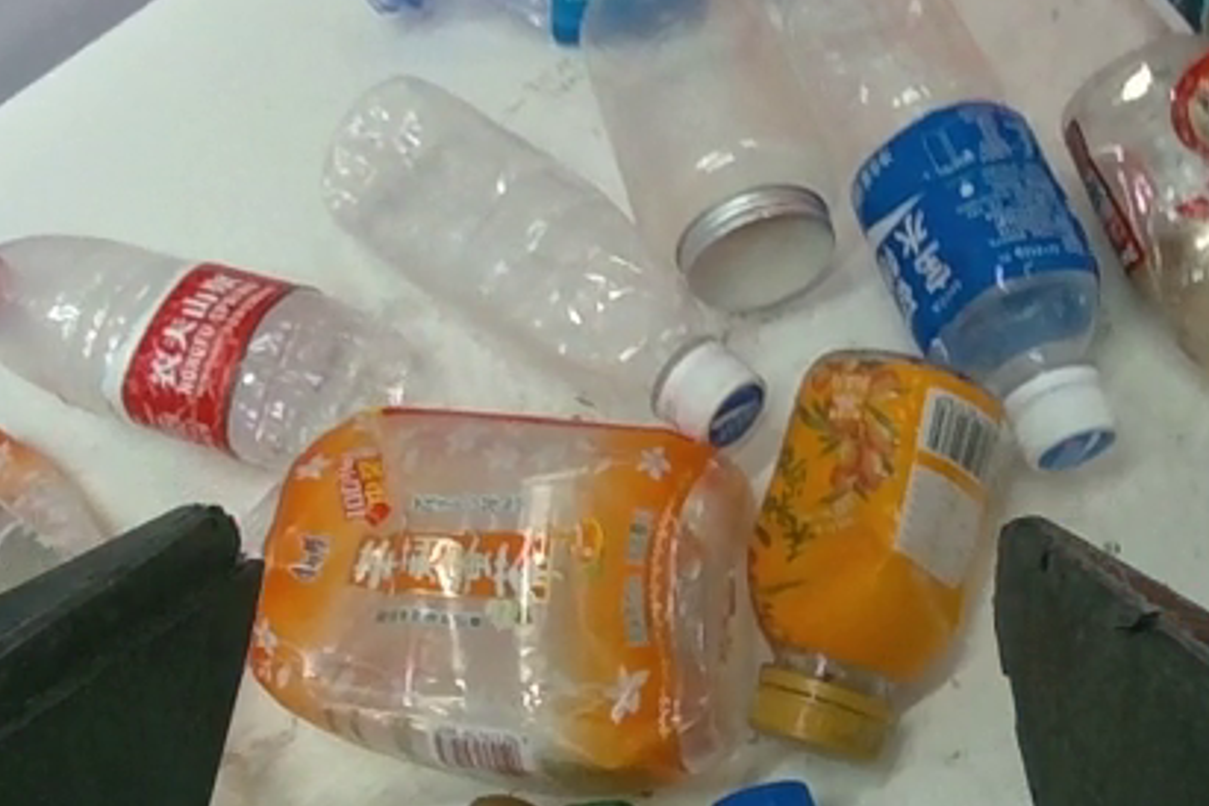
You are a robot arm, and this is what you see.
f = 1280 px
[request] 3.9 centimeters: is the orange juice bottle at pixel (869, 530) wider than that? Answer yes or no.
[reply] yes
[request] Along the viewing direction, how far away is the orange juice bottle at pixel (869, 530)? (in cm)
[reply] 36.0
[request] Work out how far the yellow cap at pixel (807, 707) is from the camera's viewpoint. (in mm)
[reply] 357
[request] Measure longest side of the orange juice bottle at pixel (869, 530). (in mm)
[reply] 113
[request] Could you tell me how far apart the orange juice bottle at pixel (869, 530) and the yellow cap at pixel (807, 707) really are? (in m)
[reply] 0.052
